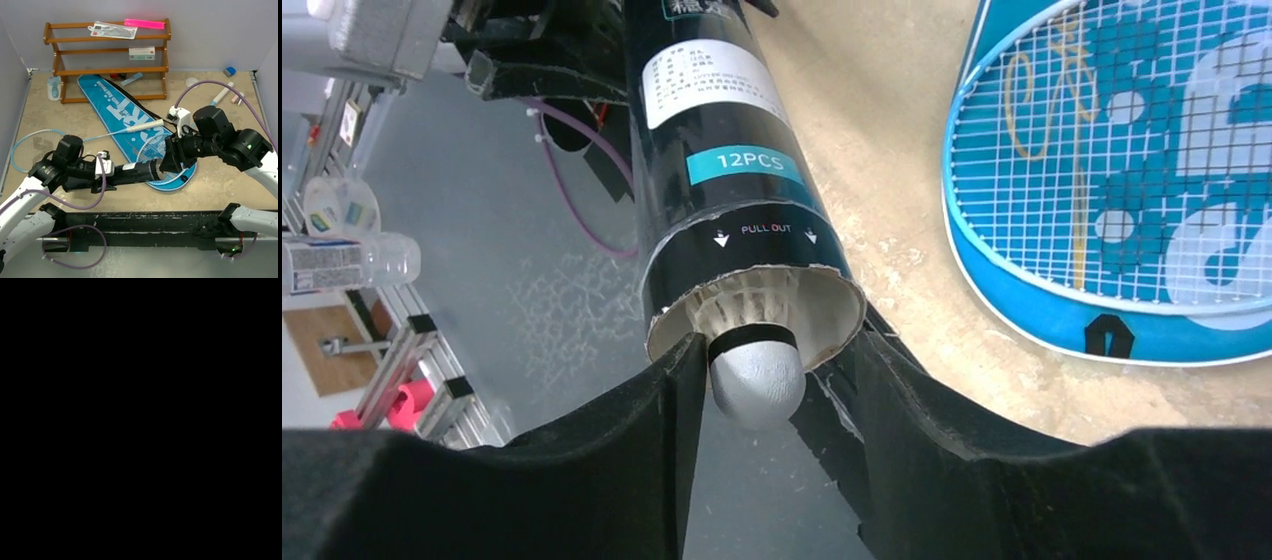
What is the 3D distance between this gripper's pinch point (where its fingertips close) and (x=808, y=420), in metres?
0.310

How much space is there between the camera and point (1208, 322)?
0.958 feet

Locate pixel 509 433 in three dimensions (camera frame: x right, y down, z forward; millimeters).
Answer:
(-361, 190, 655)

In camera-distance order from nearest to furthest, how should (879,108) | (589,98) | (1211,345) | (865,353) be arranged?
1. (865,353)
2. (589,98)
3. (1211,345)
4. (879,108)

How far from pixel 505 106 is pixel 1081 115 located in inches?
22.50

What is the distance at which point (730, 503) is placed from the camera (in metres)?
0.497

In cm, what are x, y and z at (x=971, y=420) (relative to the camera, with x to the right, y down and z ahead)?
(3.0, 2.2, 8.2)

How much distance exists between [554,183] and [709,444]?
32.6cm

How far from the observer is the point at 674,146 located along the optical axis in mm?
163

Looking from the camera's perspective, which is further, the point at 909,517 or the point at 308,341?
the point at 308,341

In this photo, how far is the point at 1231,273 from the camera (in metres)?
0.285

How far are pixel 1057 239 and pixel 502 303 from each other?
60.7 centimetres

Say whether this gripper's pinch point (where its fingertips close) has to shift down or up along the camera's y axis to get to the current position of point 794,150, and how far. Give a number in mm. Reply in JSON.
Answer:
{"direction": "up", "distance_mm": 62}

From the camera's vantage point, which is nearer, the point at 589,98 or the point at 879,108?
the point at 589,98

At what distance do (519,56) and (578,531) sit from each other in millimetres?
231

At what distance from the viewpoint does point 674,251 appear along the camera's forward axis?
0.461 feet

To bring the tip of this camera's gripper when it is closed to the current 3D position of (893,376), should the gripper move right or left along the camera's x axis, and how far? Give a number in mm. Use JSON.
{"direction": "right", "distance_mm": 24}

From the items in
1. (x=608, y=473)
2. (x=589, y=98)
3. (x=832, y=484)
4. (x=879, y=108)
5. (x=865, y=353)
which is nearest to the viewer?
(x=608, y=473)

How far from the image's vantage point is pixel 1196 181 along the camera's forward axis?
29.0cm

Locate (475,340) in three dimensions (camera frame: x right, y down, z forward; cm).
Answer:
(-40.6, 6.8, 65.9)

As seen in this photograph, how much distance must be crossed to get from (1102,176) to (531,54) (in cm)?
32.4

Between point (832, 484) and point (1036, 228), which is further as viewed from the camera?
point (832, 484)

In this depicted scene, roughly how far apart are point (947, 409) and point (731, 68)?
15.0 centimetres

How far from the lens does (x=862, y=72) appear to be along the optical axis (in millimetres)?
384

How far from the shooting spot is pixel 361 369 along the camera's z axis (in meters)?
2.179

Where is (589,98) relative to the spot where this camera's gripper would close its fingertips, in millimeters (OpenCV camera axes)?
(-100, -113, 110)

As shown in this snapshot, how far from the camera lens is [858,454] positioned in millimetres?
425
